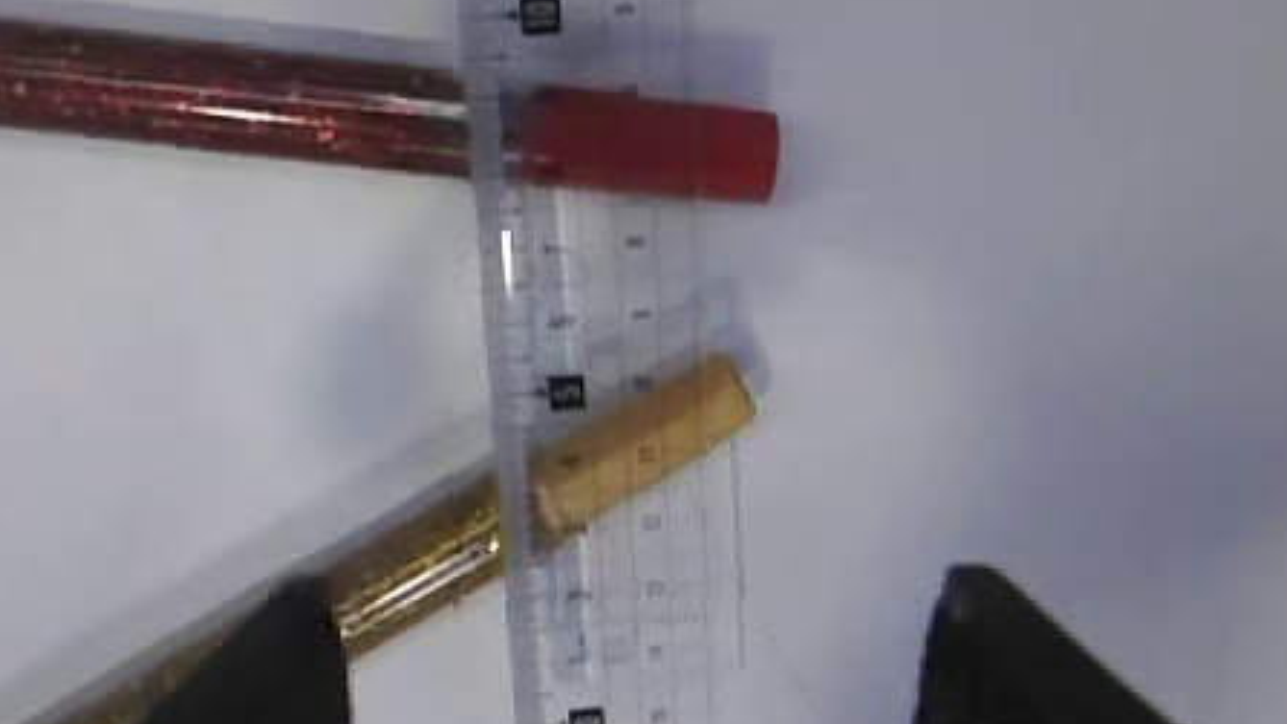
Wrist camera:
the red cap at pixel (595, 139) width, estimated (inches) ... 0.5
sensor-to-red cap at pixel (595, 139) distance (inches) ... 7.4
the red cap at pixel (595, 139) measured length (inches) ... 1.3
